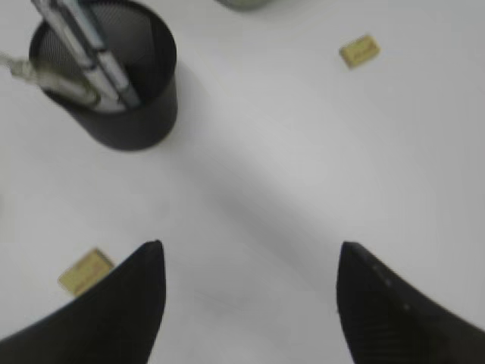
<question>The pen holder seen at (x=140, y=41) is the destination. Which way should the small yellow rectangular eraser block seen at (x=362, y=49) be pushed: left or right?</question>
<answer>Left.</answer>
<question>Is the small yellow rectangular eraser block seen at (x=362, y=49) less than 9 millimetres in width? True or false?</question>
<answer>False.</answer>
